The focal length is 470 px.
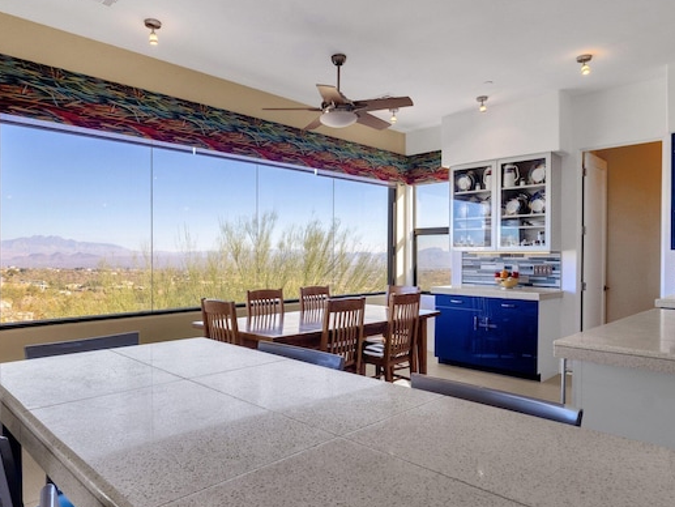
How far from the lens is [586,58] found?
3984mm

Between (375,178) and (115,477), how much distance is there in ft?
18.0

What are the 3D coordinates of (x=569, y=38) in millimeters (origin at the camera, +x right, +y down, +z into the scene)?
(1767, -1635, 3635)

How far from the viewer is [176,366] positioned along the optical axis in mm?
1629

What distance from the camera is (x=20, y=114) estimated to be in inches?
127

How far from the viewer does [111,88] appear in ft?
11.9

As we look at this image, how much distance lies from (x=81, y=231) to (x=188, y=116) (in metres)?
1.33

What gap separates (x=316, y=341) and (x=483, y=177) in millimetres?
3265

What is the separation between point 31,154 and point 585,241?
205 inches

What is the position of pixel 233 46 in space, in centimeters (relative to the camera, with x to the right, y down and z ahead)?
(-84, -166, 375)

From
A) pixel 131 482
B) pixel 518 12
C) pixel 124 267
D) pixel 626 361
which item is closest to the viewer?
pixel 131 482

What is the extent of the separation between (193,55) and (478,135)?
126 inches

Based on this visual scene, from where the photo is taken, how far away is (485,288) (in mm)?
5293

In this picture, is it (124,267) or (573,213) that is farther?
(573,213)

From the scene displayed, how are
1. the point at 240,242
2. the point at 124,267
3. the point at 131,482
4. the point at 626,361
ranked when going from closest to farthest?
the point at 131,482 → the point at 626,361 → the point at 124,267 → the point at 240,242

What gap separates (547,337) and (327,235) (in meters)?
2.68

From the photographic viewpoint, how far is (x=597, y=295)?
17.5 ft

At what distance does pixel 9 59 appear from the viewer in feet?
10.4

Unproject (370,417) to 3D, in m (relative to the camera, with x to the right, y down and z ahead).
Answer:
(0.08, 0.39, 1.11)

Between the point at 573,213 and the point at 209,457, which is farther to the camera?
the point at 573,213

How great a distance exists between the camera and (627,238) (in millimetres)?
5713

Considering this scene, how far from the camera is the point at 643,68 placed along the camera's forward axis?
4.27m
